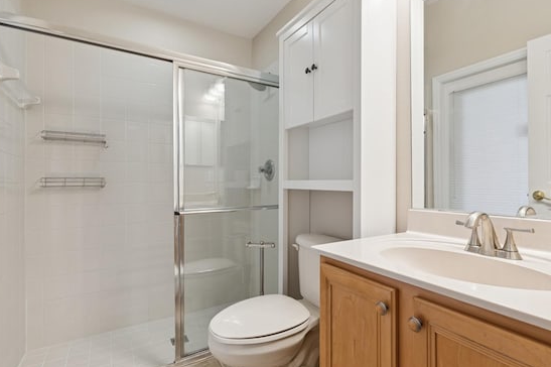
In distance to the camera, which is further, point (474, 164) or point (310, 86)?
point (310, 86)

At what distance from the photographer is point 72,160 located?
2.11 m

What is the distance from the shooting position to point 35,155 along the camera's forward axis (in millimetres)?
2008

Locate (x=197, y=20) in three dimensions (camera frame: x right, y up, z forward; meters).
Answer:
(-0.62, 1.31, 2.47)

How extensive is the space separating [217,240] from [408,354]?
147 cm

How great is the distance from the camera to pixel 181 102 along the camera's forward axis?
5.92 feet

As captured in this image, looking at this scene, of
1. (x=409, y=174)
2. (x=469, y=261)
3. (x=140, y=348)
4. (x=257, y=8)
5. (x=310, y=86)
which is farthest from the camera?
(x=257, y=8)

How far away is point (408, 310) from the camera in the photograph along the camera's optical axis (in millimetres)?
719

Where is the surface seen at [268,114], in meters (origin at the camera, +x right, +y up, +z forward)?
(-0.04, 0.48, 2.07)

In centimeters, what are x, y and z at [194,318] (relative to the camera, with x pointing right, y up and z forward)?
(-50, -85, 188)

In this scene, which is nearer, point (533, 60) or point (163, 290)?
point (533, 60)

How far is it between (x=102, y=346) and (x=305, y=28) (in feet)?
7.70

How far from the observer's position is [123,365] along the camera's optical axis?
69.4 inches

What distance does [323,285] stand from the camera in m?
1.01

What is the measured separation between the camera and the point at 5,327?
5.19 feet

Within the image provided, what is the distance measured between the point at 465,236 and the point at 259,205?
1294mm

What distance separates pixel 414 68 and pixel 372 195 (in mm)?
613

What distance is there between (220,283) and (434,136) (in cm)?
159

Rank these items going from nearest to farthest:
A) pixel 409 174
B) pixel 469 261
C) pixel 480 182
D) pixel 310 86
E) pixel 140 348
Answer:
pixel 469 261
pixel 480 182
pixel 409 174
pixel 310 86
pixel 140 348

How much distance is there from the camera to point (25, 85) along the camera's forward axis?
1953mm

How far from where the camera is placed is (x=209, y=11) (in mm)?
2341

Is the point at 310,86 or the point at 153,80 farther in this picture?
the point at 153,80

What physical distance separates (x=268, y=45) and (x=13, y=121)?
1769mm
